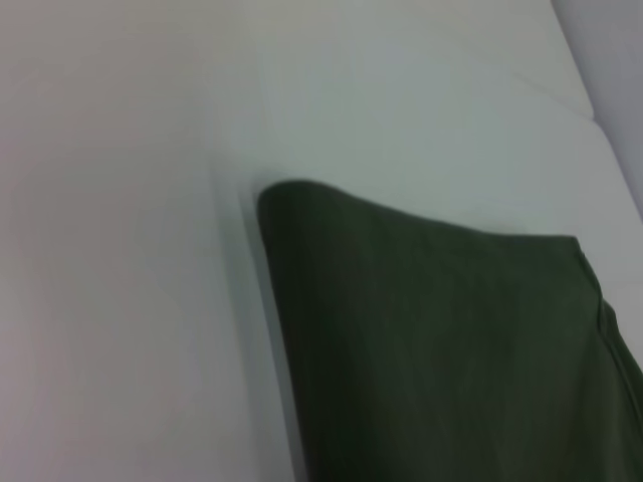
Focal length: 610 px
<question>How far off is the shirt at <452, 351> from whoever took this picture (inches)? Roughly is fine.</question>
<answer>around 12 in</answer>
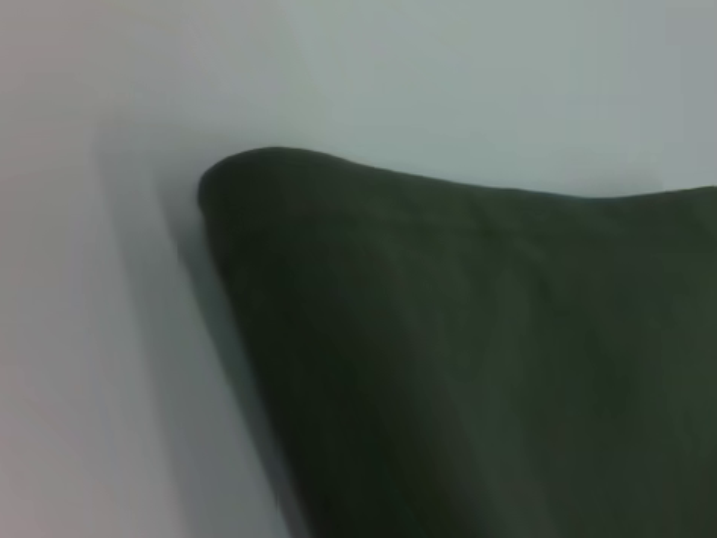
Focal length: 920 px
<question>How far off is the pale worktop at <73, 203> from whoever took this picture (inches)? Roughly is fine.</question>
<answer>around 8 in</answer>
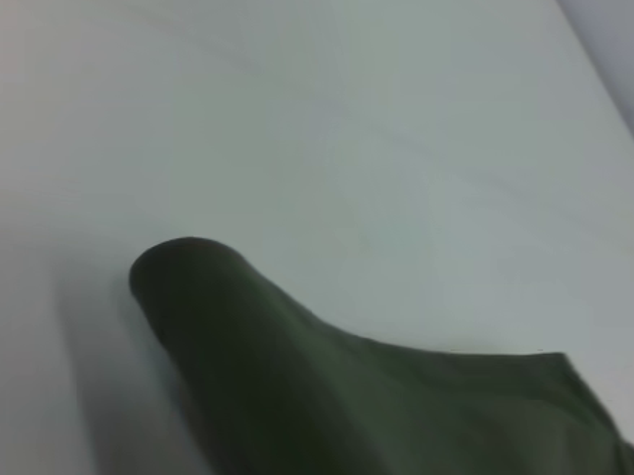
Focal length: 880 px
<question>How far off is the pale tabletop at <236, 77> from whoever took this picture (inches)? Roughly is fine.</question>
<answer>around 16 in</answer>
